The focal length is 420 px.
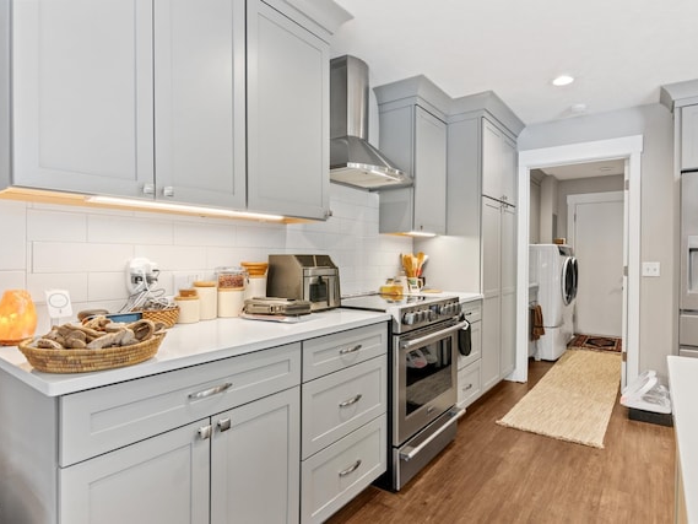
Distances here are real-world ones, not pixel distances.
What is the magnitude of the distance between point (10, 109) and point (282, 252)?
1451 millimetres

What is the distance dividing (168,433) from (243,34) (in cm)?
159

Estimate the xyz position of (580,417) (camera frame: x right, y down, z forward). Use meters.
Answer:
(1.77, 1.19, 3.12)

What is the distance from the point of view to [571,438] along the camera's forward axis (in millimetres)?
2770

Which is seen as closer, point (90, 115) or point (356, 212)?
point (90, 115)

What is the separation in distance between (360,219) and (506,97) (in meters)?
1.56

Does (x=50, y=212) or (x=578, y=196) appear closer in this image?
(x=50, y=212)

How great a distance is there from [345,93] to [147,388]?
2155mm

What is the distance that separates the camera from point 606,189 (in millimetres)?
6031

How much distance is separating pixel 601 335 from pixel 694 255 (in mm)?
3680

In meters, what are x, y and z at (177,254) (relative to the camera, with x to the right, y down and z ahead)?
(-0.80, -0.03, 1.98)

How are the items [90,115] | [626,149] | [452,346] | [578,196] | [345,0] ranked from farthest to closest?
[578,196] > [626,149] > [452,346] > [345,0] > [90,115]

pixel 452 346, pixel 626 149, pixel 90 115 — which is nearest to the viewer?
pixel 90 115

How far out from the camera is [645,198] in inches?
135

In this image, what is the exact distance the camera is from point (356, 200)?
3.10 metres

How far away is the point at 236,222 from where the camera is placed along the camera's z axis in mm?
2252

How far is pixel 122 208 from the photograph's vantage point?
69.1 inches

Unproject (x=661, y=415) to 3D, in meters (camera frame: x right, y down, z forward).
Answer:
(2.30, 1.13, 2.99)

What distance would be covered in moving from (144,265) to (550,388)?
3583 mm

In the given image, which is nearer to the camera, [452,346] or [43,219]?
[43,219]

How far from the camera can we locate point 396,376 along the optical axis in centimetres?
221

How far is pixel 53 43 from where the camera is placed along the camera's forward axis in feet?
4.24

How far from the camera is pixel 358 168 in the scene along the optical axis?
2.49 m
